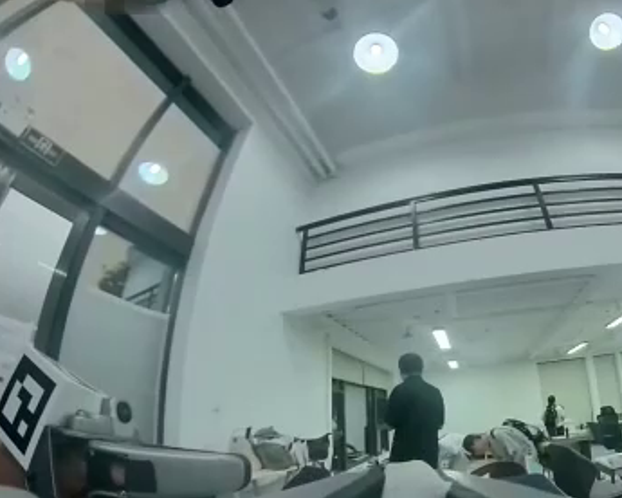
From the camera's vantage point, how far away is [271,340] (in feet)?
11.009

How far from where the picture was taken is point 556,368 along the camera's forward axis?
4388mm

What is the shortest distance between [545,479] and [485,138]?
4.783 meters

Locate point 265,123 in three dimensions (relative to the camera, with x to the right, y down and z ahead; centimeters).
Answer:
(-74.9, -194.9, 451.3)

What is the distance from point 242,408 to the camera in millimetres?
2637

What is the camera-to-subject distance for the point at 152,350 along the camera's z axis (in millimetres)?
2546

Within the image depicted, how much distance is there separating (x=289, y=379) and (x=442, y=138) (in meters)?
4.450

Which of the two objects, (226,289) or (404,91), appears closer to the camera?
(226,289)

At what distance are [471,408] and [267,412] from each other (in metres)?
4.925

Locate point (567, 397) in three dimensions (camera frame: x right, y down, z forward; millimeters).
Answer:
(5949, 3209, 3853)

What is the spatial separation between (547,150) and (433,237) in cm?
240.7

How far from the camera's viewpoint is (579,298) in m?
2.795

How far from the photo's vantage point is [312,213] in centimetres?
485.0

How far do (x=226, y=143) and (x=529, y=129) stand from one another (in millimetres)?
4639

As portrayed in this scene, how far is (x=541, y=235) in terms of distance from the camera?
2.369 metres

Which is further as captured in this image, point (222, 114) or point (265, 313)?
point (222, 114)

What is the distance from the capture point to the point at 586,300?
104.43 inches

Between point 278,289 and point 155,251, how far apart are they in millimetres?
1548

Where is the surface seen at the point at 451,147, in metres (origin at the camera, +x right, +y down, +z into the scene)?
(2.141, -1.793, 4.166)

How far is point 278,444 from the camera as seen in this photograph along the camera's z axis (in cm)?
199.2

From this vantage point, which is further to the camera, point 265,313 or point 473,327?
point 473,327
